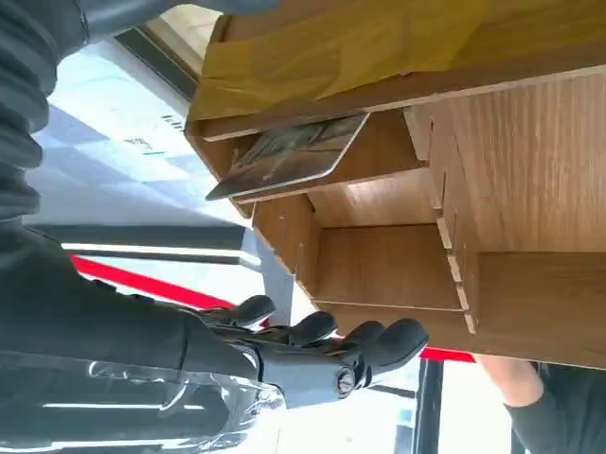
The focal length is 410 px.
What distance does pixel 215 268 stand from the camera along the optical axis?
10.979ft

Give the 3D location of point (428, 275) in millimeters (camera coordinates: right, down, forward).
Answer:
(71, 28, 230)

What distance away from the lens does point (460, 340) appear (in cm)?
23.4

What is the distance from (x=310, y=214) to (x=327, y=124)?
115 millimetres

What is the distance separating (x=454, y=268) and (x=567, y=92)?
86 mm

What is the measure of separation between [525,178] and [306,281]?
0.136m

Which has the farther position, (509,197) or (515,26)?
(509,197)

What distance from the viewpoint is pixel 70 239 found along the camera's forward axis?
3935 millimetres

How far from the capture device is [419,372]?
305.5 cm

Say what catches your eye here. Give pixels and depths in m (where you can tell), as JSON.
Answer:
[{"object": "card", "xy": [288, 156]}, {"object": "tray", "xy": [559, 188], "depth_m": 0.191}]

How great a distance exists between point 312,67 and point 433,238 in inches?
4.96

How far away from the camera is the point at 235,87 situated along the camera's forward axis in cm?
17.8

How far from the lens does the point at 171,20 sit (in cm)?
21.6

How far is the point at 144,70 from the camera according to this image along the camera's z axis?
219 millimetres

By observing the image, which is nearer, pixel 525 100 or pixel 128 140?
pixel 525 100

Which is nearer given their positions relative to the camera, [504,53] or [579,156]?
[504,53]

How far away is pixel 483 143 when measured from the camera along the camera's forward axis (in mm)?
186

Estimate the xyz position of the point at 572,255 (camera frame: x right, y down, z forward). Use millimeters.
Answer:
(148, 16, 218)
